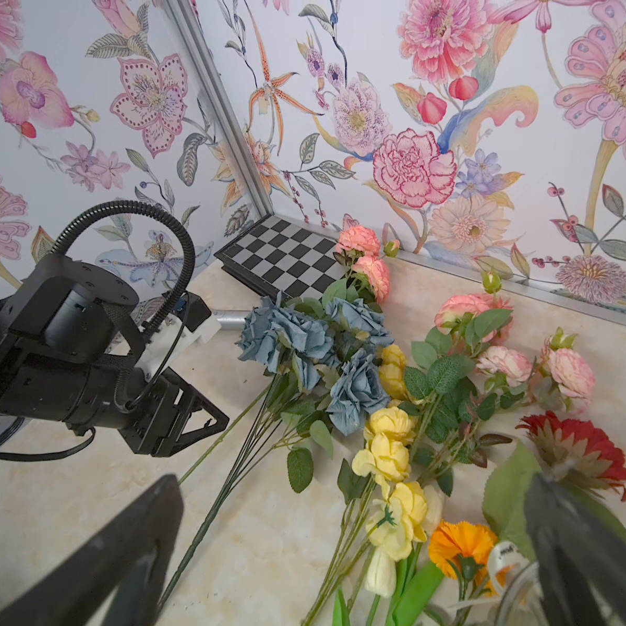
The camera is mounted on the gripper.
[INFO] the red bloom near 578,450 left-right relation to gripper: right
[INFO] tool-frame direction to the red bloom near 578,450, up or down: down
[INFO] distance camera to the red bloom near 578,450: 33.7 cm
